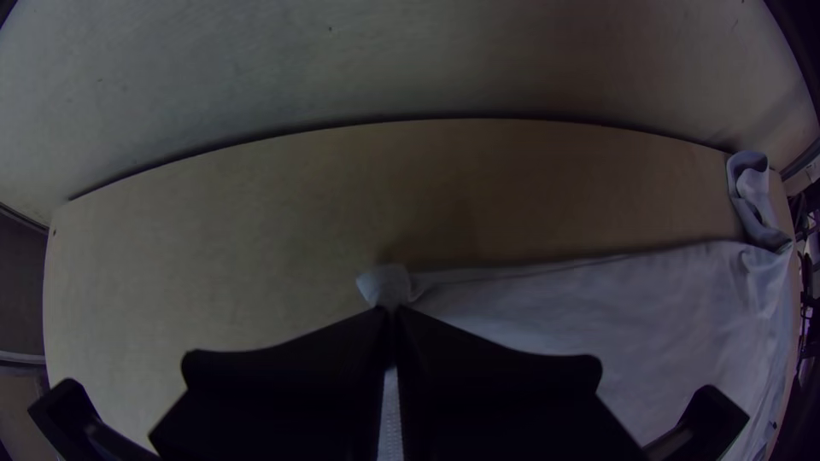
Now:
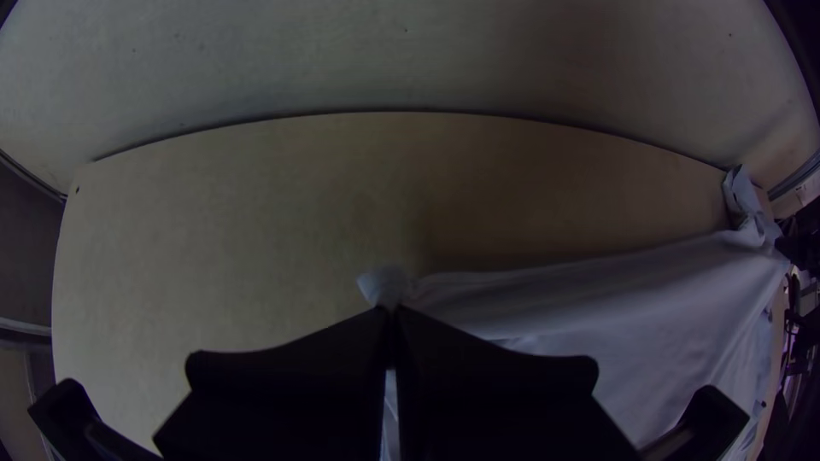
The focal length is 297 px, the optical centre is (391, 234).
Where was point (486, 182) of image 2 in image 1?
[448, 205]
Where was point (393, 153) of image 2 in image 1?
[330, 179]
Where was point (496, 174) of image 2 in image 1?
[462, 193]
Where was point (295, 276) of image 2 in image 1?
[230, 331]
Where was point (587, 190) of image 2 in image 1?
[584, 201]
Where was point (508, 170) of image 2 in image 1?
[478, 186]
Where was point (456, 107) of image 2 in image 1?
[415, 109]
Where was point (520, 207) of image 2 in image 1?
[494, 235]
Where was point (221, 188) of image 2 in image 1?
[161, 233]
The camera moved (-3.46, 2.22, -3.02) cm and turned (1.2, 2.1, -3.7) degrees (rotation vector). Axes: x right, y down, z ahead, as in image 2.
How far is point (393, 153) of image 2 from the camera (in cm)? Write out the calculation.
In image 1: (330, 179)
Lens distortion: small
Without the rotation = (330, 179) rotated by (-1.2, -2.1, 3.7) degrees = (322, 181)
Disparity in x = 322 - 393 = -71 px
Pixels from centre = 322 - 391 = -69 px
Depth = (focal length * move right - pixels from centre * move ahead) / disparity = (297 * (-3.46) - (-69) * (-3.02)) / (-71) = (-1027.62 - 208.38) / (-71) = -1236 / (-71) = 17.4 cm
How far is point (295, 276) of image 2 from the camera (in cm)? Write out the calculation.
In image 1: (230, 331)
Lens distortion: too large to triangulate
Depth by eye ~ 14.6 cm
